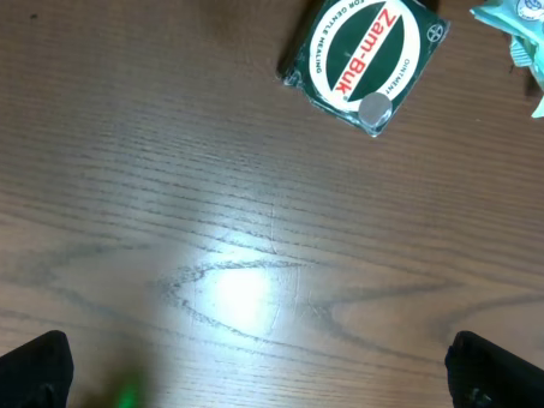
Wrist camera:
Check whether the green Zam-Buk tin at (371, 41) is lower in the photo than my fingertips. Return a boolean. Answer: False.
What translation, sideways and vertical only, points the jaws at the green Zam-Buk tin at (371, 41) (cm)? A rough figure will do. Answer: I'd say 6 cm to the right and 7 cm up.
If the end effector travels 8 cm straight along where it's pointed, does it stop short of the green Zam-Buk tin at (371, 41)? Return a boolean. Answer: true
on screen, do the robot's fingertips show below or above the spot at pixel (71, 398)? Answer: The robot's fingertips appear above the spot at pixel (71, 398) in the frame.
